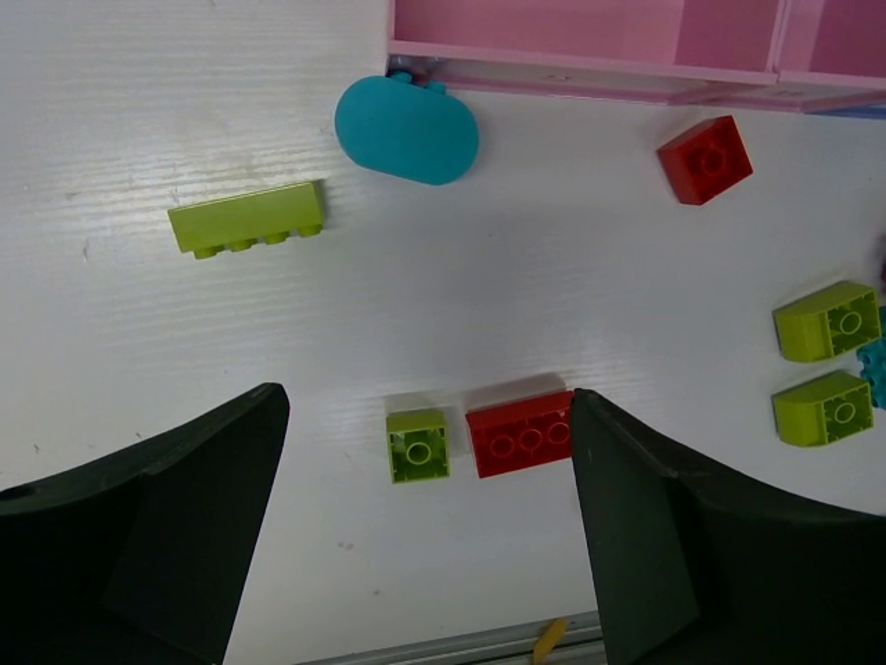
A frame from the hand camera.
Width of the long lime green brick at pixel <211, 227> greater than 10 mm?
Yes.
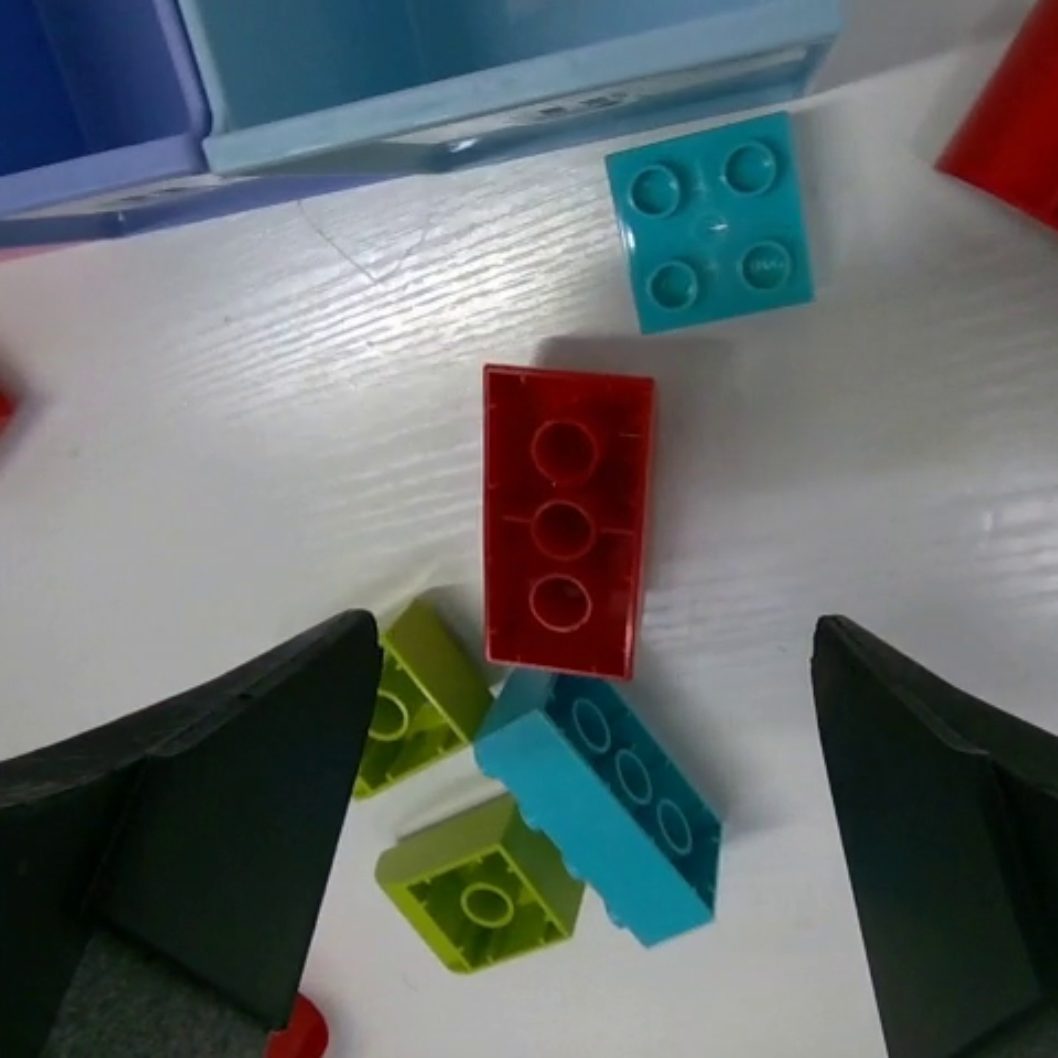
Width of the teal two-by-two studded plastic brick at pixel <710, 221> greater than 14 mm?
Yes.
